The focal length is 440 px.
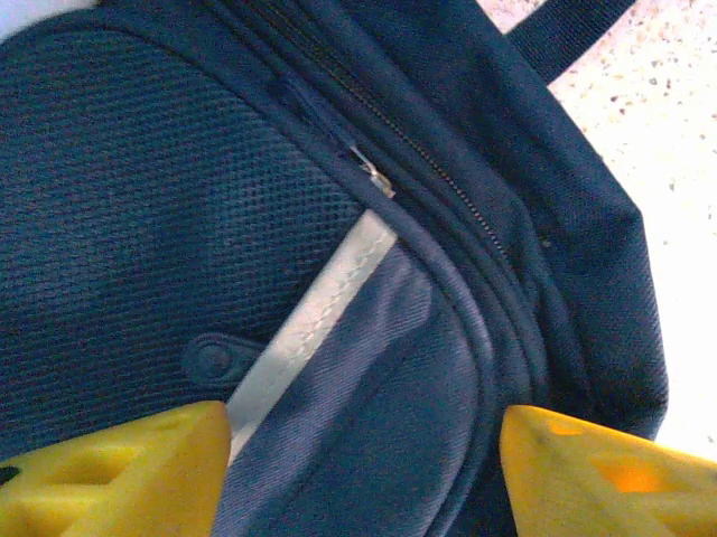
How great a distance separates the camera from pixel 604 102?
15.7 cm

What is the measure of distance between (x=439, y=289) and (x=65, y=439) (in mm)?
94

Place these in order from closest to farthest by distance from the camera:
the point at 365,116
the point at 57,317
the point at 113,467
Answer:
the point at 113,467, the point at 57,317, the point at 365,116

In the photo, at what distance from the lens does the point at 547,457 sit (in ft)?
0.236

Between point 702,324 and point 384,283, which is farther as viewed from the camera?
point 702,324

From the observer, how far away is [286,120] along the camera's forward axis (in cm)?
10.0

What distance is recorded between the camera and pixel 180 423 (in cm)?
7.9

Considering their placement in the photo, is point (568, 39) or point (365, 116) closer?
point (365, 116)

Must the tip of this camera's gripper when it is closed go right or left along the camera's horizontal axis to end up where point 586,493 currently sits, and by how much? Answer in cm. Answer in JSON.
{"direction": "right", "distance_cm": 3.1}

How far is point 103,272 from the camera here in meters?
0.095

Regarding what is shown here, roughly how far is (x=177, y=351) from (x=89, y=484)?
0.038 meters

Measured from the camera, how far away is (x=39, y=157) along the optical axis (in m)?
0.097

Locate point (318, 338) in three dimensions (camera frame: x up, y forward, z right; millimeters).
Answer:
(-17, 104, -9)

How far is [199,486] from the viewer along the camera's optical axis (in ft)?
0.263

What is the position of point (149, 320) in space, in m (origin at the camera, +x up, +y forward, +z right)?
(-0.012, 0.097, -0.047)

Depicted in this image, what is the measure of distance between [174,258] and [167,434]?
3.9 cm

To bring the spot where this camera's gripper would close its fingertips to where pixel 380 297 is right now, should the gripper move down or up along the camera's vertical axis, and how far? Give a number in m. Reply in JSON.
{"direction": "up", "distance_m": 0.027}

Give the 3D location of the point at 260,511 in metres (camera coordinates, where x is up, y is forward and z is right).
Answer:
(-0.062, 0.109, -0.025)

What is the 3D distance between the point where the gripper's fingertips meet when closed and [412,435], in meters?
0.027

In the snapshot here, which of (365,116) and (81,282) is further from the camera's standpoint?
(365,116)

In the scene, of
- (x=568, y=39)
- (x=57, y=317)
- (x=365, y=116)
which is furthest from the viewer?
(x=568, y=39)

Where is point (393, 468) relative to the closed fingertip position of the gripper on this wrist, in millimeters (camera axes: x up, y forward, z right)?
(-19, 22, 8)

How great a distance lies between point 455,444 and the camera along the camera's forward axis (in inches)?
4.55

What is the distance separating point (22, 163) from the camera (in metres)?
0.097

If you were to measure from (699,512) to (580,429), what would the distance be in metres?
0.022

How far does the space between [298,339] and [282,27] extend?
0.079 meters

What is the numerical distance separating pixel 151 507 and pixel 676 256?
0.182 metres
